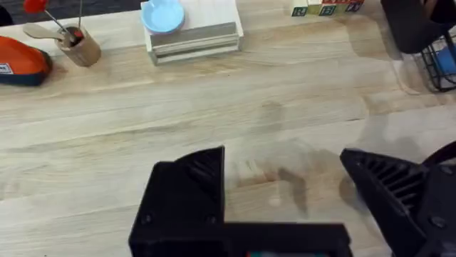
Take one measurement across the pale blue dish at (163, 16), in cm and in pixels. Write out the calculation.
True size: about 8.1 cm
Edge pixels: (141, 17), (184, 17)
Apparent size = 184 - 141 = 43 px
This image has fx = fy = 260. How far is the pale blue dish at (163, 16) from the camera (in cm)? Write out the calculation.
Distance = focal length * true size / apparent size = 260 * 8.1 / 43 = 49.0 cm
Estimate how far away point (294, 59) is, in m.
0.542
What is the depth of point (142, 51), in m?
0.541
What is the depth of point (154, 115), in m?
0.505
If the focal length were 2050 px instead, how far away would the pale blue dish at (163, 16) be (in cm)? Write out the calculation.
Distance = focal length * true size / apparent size = 2050 * 8.1 / 43 = 386.2 cm
